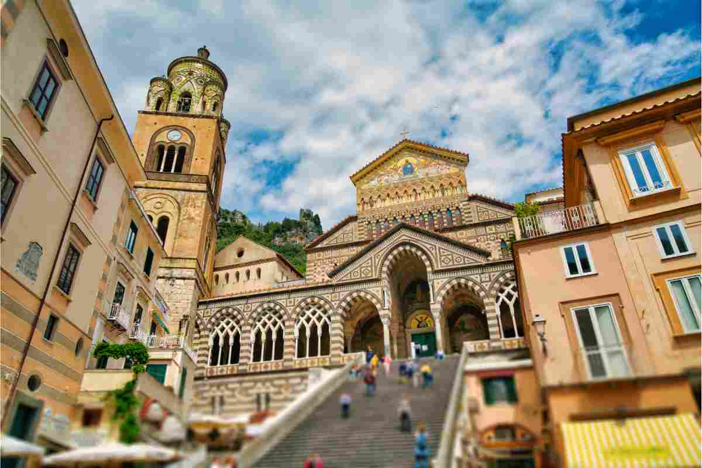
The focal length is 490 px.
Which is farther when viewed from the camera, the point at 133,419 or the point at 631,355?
the point at 631,355

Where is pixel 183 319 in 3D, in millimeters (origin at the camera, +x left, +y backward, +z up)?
(9594, -27891, -4890)

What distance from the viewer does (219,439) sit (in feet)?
33.2

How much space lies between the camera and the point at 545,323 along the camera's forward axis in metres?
14.9

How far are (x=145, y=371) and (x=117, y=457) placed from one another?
11.8m

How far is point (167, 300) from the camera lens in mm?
28359

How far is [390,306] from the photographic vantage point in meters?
25.5

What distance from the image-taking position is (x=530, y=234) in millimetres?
17062

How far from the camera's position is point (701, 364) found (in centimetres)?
1269

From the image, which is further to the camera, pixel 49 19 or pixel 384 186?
pixel 384 186

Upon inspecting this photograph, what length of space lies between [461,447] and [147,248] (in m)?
18.4

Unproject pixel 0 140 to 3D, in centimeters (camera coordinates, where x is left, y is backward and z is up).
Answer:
(898, -1245, 239)

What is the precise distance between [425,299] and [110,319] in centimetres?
1654

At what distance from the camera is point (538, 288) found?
15789 mm

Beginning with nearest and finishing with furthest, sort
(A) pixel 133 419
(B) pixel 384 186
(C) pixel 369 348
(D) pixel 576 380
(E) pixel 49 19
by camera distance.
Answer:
(A) pixel 133 419, (D) pixel 576 380, (E) pixel 49 19, (C) pixel 369 348, (B) pixel 384 186

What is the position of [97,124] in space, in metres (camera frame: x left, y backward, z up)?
(9.34, -17.92, 4.05)

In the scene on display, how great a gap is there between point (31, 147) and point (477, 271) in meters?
19.5

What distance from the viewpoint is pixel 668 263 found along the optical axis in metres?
14.4

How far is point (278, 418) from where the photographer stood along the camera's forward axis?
11922 mm

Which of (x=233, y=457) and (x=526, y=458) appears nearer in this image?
(x=233, y=457)

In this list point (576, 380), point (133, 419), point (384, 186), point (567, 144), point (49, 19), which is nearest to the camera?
point (133, 419)

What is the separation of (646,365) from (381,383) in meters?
7.55

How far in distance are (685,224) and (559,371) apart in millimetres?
6202
